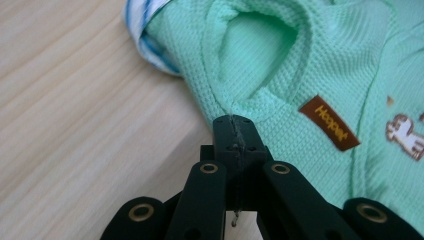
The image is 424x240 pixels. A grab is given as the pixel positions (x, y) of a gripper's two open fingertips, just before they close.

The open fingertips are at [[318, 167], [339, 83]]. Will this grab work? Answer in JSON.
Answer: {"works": false, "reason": "slips"}

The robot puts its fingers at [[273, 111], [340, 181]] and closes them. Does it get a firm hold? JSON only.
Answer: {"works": false, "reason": "misses"}

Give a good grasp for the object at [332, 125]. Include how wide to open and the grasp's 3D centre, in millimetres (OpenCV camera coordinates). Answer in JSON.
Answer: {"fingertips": [[297, 90], [363, 159]], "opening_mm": 48, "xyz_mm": [62, 2, 113]}

